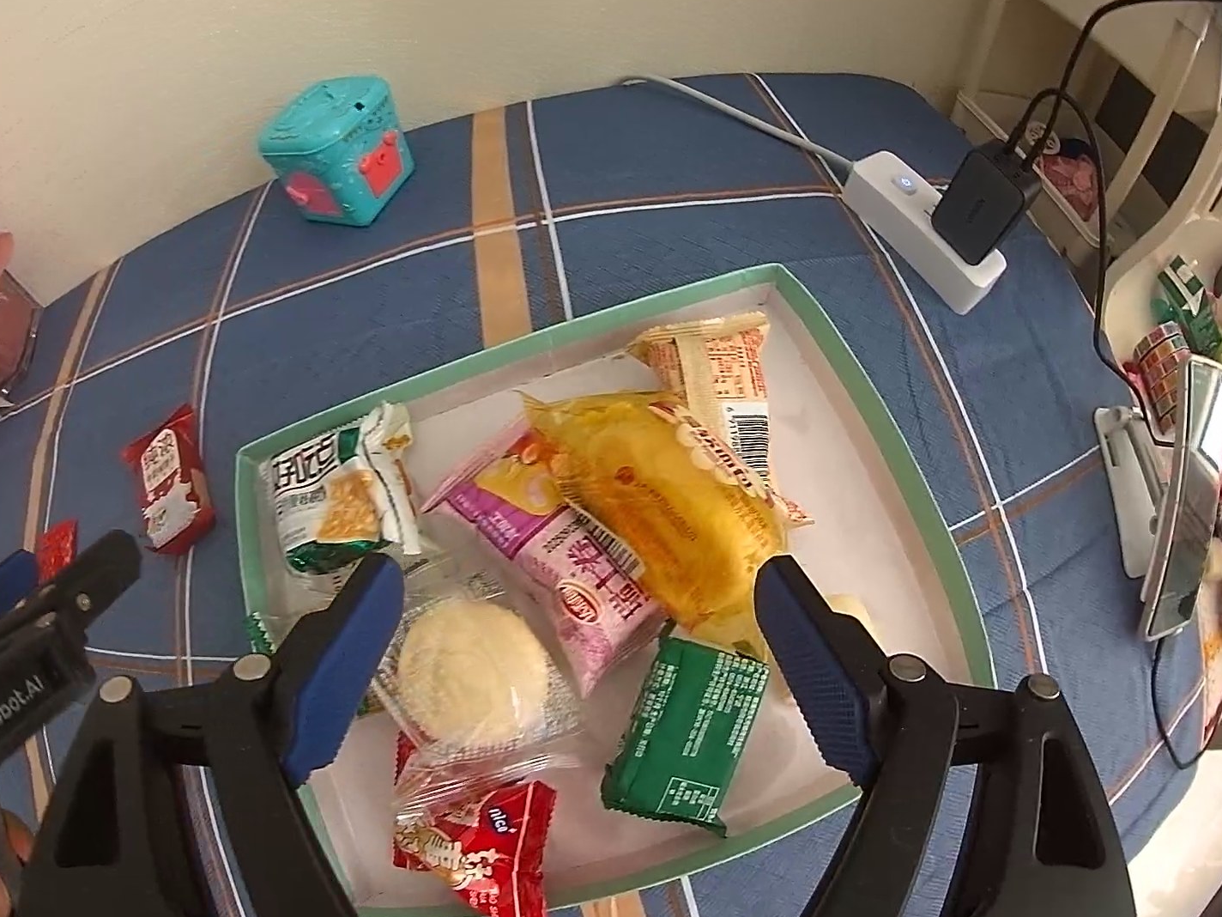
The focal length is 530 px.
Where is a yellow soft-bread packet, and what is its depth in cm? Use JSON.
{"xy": [633, 462], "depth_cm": 16.3}
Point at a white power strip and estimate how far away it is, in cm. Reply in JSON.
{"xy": [886, 191], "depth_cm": 26.9}
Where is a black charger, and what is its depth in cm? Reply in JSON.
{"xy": [995, 187], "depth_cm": 19.3}
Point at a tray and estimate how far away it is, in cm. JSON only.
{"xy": [881, 543], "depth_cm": 20.7}
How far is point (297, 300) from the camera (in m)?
0.306
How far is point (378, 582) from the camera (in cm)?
9.2
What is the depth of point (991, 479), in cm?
21.4
